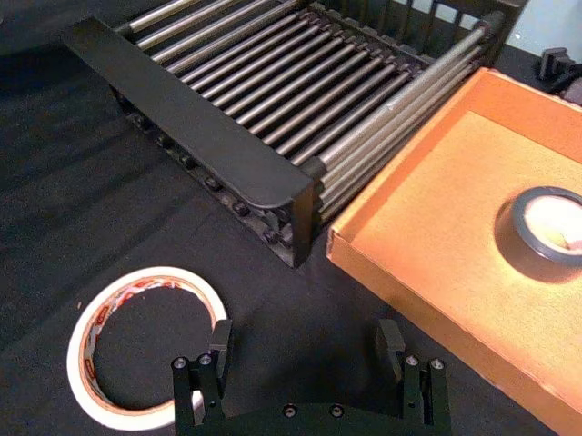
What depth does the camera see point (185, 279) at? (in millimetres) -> 229 mm
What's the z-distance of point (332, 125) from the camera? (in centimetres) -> 30.4 cm
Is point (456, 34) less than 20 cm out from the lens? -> No
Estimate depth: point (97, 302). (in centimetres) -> 22.1 cm
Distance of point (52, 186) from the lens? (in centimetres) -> 28.8 cm
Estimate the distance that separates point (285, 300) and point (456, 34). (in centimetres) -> 25.4 cm
